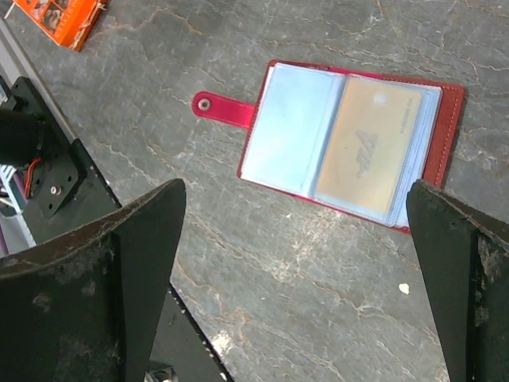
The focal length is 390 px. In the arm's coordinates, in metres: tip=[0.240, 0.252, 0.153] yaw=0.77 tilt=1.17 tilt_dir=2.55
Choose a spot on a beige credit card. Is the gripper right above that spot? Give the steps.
Beige credit card: pixel (376, 115)
Where the gripper would land: (381, 209)
Offset right in the image ≈ 0.000 m
Offset up in the image ≈ 0.065 m
Image right, in the arm's axes = (cos(yaw), sin(yaw)) = (cos(0.77), sin(0.77)) = (0.718, 0.696)
Image up, in the arm's axes = (-sin(yaw), cos(yaw)) = (-0.696, 0.718)
Move = offset right × image right + offset up × image up = 0.000 × (0.718, 0.696) + 0.065 × (-0.696, 0.718) = (-0.045, 0.047) m
Goal = tip + move = (0.240, 0.252) + (-0.045, 0.047) = (0.195, 0.299) m
Length of the move = √((-0.045)² + 0.047²) = 0.065 m
Lined up (within 0.02 m)? 0.065 ≥ 0.02, so no
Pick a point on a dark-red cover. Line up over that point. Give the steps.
Dark-red cover: pixel (208, 105)
Where the gripper would land: (381, 209)
Offset right in the image ≈ -0.134 m
Offset up in the image ≈ 0.088 m
Image right, in the arm's axes = (cos(yaw), sin(yaw)) = (cos(0.77), sin(0.77)) = (0.718, 0.696)
Image up, in the arm's axes = (-sin(yaw), cos(yaw)) = (-0.696, 0.718)
Move = offset right × image right + offset up × image up = -0.134 × (0.718, 0.696) + 0.088 × (-0.696, 0.718) = (-0.157, -0.030) m
Goal = tip + move = (0.240, 0.252) + (-0.157, -0.030) = (0.083, 0.222) m
Length of the move = √((-0.157)² + (-0.030)²) = 0.160 m
Lined up before the move (within 0.02 m)? 0.160 ≥ 0.02, so no
